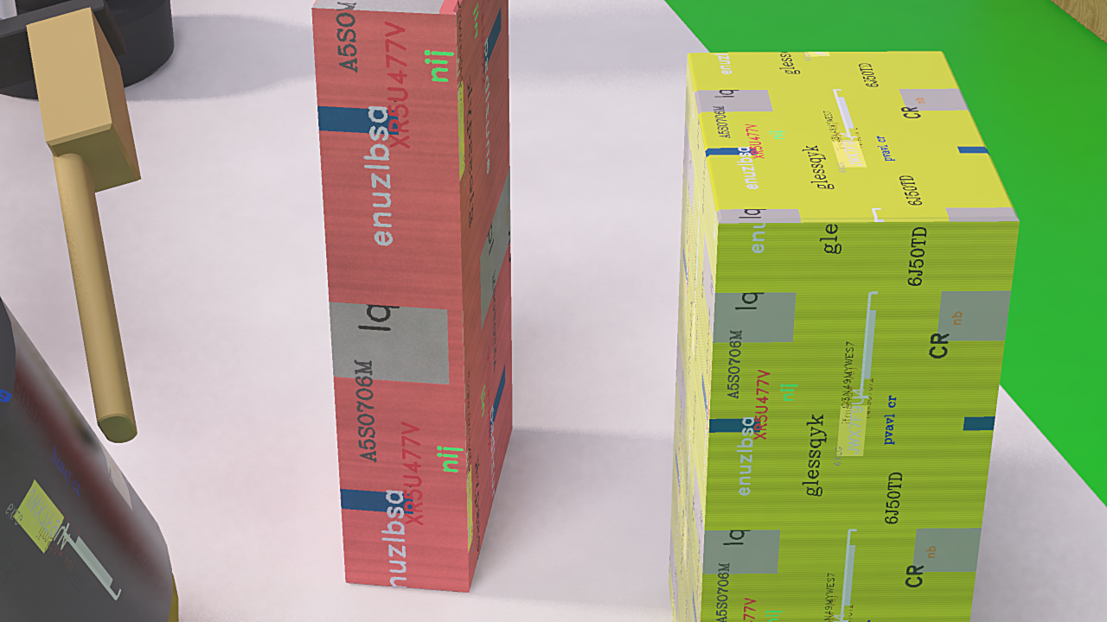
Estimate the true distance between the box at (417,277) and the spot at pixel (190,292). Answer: 232 mm.
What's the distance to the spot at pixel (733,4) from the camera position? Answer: 2804 mm.
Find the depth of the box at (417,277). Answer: 576 mm.
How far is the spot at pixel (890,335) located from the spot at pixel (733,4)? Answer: 2366 mm.
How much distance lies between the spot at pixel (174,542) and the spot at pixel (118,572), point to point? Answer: 137 mm.
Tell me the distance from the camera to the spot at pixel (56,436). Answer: 471 mm.
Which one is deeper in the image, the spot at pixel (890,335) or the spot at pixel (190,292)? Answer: The spot at pixel (190,292).
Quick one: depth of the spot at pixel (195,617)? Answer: 618 mm.
